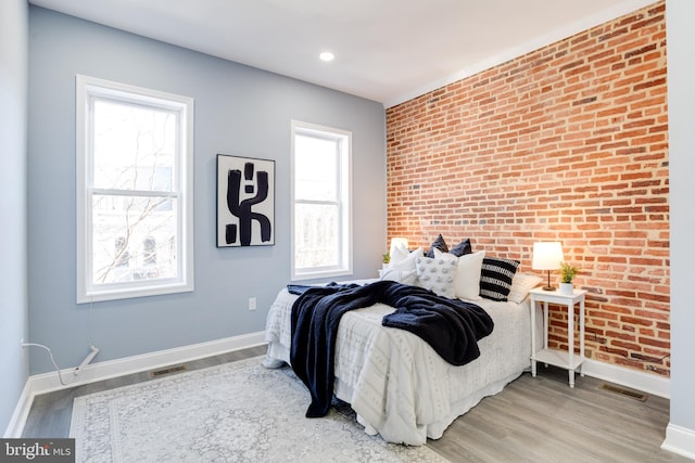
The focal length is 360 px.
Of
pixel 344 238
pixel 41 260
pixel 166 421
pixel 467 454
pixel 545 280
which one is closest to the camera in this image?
pixel 467 454

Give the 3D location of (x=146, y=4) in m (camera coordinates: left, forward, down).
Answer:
(1.57, 2.84, -1.77)

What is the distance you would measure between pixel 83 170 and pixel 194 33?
153cm

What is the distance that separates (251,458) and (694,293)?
254 cm

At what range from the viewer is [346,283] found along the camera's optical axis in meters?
3.41

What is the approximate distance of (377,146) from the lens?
5.06 metres

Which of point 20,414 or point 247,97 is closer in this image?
point 20,414

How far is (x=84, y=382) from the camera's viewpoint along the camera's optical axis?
2959 mm

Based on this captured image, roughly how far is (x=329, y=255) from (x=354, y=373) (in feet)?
8.30

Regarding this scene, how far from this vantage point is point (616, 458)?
1.95 m

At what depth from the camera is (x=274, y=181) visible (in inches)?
159

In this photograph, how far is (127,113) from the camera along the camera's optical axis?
3.36 metres

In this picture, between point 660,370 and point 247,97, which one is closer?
point 660,370

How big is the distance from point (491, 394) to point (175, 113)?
3.74 metres

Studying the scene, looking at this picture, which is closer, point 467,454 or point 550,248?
point 467,454

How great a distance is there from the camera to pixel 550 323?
11.0 ft

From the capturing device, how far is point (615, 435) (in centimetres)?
216

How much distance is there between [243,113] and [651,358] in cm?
419

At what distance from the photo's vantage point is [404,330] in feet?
7.18

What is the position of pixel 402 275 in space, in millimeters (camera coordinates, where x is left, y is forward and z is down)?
(-470, 3127, 382)

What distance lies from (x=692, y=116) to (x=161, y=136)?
3990mm

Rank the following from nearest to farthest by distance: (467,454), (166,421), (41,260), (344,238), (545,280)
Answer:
(467,454) < (166,421) < (41,260) < (545,280) < (344,238)

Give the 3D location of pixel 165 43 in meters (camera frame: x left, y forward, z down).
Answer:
(1.70, 3.41, -1.76)
